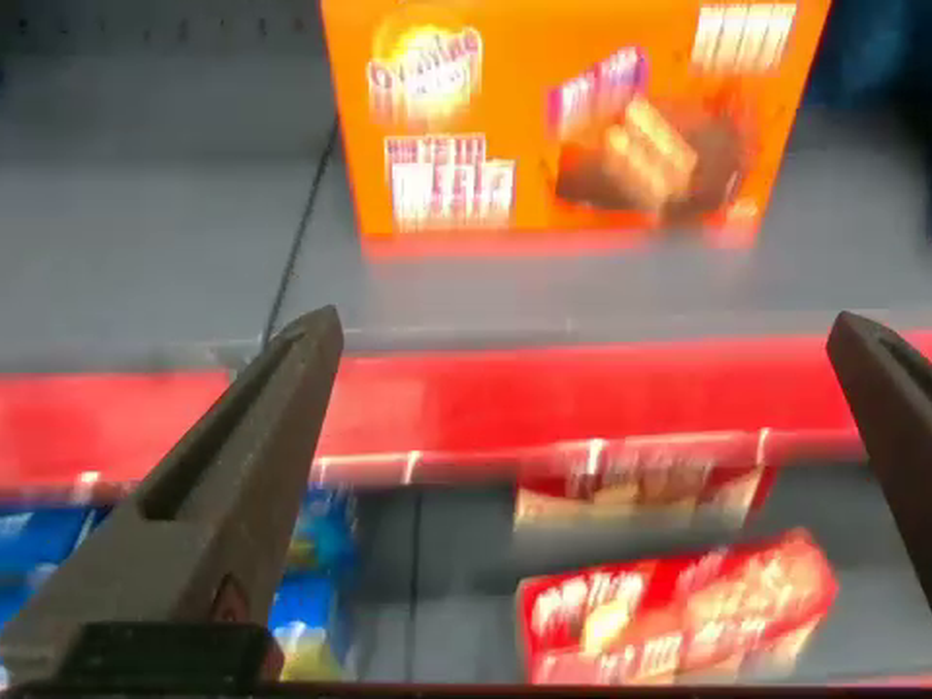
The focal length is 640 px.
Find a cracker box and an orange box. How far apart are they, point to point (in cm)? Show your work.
Cracker box: pixel (661, 620), depth ≈ 47.2 cm
Orange box: pixel (550, 115), depth ≈ 24.6 cm
Gap across the image ≈ 30.6 cm
Depth gap = 47.2 − 24.6 = 22.6 cm
Total distance = √(gap across the image² + depth gap²) = √(30.6² + 22.6²) = 38.0 cm
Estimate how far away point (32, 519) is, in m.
0.481
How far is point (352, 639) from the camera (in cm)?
52.3
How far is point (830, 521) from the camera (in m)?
0.654
